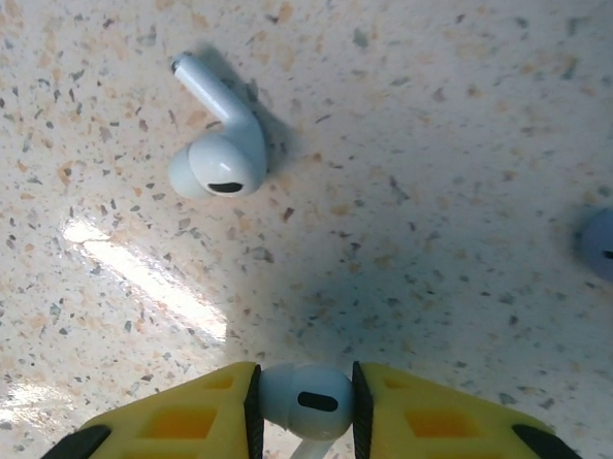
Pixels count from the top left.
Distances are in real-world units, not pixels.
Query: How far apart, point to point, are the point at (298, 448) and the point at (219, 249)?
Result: 5.2 centimetres
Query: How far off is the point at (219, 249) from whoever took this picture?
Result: 10.0 centimetres
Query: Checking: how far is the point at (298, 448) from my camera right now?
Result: 9.6 centimetres
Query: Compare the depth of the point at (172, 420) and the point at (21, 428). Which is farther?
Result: the point at (21, 428)
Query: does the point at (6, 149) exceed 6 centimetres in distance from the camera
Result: yes
